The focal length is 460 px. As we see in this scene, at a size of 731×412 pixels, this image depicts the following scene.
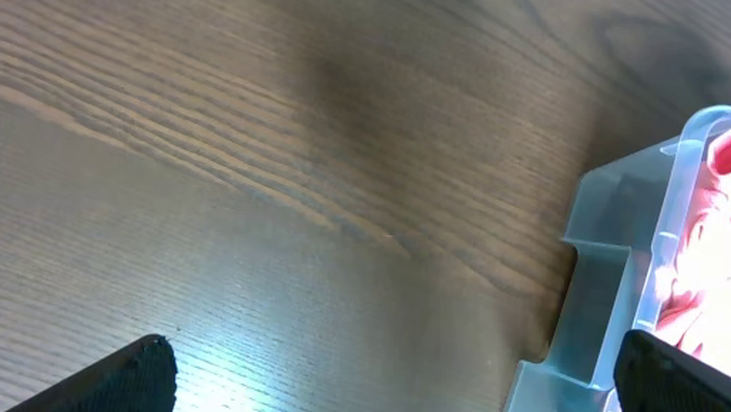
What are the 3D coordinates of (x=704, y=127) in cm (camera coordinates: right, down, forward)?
(19.8, -4.6, 25.8)

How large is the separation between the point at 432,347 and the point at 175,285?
19.7 cm

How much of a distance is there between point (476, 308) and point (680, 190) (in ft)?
0.565

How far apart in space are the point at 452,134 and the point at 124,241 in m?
0.259

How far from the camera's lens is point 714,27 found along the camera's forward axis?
420 millimetres

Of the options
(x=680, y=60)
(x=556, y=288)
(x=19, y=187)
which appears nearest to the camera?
(x=19, y=187)

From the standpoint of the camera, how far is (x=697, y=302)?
0.250 metres

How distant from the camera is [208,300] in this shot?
0.340m

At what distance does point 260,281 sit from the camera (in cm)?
34.6

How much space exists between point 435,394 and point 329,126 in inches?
8.82

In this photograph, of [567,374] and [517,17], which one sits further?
[517,17]

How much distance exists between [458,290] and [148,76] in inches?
11.22

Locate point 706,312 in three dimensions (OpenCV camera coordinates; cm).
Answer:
(19.2, 6.0, 25.3)

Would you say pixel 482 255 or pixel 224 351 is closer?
pixel 224 351

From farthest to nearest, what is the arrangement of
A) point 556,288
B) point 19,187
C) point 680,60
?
point 680,60 > point 556,288 > point 19,187

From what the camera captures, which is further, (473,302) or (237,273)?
(473,302)

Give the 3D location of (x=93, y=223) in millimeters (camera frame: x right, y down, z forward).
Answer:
(-191, 12, 331)

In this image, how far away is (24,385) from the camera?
12.59 inches

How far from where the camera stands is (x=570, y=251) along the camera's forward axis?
385mm

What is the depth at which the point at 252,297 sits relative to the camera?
345mm

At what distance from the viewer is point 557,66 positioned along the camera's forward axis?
15.48 inches

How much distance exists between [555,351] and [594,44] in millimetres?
269

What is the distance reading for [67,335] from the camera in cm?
32.5
